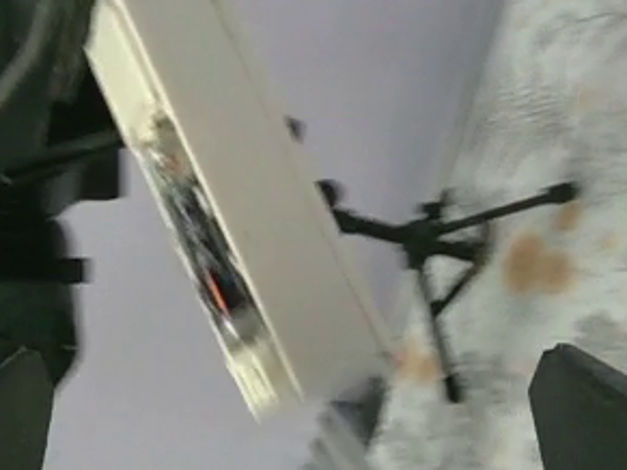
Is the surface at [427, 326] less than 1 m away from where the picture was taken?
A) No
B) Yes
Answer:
B)
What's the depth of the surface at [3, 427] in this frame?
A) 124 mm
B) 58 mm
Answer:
A)
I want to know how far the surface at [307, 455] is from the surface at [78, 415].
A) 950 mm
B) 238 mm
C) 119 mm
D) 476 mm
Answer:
B)
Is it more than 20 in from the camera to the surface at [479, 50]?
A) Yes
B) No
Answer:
A)
